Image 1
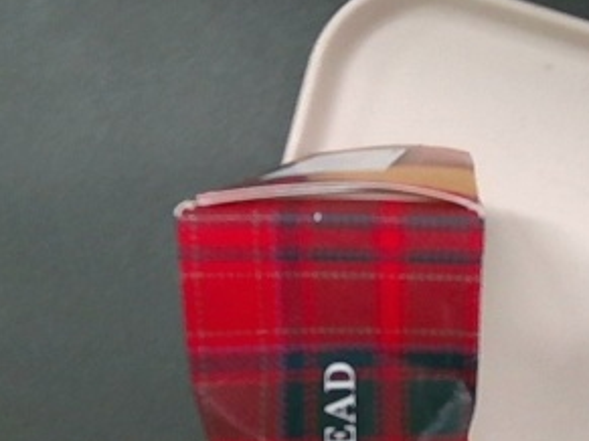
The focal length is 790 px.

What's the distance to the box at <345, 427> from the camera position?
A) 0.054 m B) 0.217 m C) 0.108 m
C

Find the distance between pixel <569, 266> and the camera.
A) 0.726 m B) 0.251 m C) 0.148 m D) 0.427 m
B

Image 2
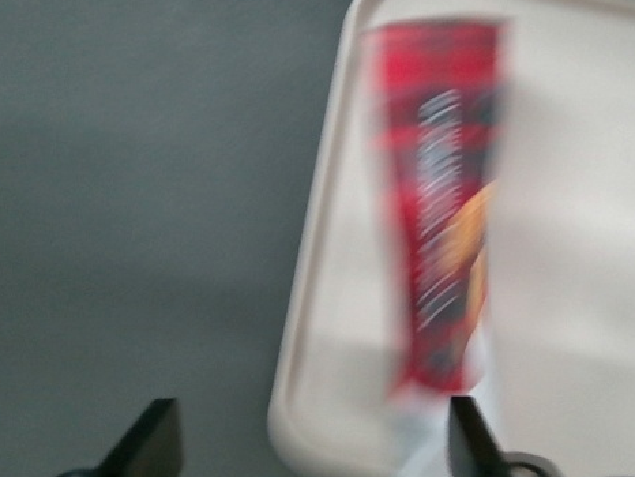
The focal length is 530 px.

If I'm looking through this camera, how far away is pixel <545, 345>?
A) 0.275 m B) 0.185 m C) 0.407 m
A

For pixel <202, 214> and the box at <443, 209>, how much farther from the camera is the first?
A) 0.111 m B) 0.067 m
B

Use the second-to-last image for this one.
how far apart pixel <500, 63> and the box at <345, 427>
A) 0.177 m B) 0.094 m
A

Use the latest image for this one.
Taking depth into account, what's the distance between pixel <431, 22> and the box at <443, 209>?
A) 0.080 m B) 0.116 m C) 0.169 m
A

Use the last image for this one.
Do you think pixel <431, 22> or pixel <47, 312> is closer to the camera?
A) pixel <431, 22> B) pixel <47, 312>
A

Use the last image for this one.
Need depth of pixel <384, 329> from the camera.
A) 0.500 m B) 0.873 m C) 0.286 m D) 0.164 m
C

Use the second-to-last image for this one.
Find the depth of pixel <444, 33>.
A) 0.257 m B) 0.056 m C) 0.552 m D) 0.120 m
A

